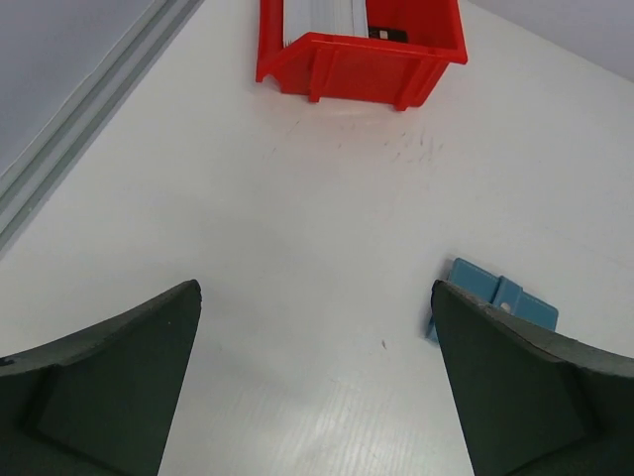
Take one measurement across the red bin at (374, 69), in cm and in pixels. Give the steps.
Actual span ≈ 18.3 cm
Edge pixels: (258, 55), (467, 55)
Span in the image = 467 − 258 = 209 px
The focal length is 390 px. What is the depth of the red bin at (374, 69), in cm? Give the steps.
Depth = focal length × actual span ÷ span in the image = 390 × 18.3 ÷ 209 = 34.1 cm
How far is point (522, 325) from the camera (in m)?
0.097
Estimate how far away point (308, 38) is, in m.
0.302
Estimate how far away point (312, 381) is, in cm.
29.6
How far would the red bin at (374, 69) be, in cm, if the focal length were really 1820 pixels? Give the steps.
Depth = focal length × actual span ÷ span in the image = 1820 × 18.3 ÷ 209 = 159.4 cm
